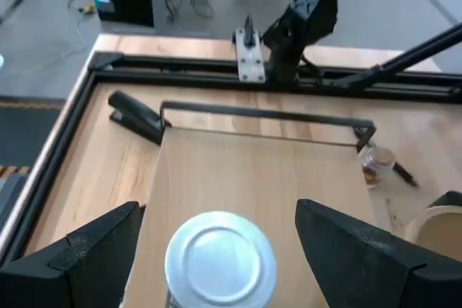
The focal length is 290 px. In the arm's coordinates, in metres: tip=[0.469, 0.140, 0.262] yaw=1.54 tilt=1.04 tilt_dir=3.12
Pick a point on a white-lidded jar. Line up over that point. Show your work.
White-lidded jar: pixel (219, 260)
Where the gripper would land: (218, 228)
Gap right in the picture ≈ -0.001 m
Gap up in the picture ≈ -0.013 m
Picture right, in the arm's axes = (cos(yaw), sin(yaw)) = (cos(1.54), sin(1.54)) = (0.031, 1.000)
Picture up, in the arm's axes = (-sin(yaw), cos(yaw)) = (-1.000, 0.031)
Move = gap right * picture right + gap up * picture up = -0.001 * (0.031, 1.000) + (-0.013) * (-1.000, 0.031) = (0.013, -0.001) m
New position = tip + move = (0.469, 0.140) + (0.013, -0.001) = (0.482, 0.139) m
Length of the move = sqrt(0.013^2 + (-0.001)^2) = 0.013 m
Lined up before moving (within 0.02 m)? 0.013 < 0.02, so yes
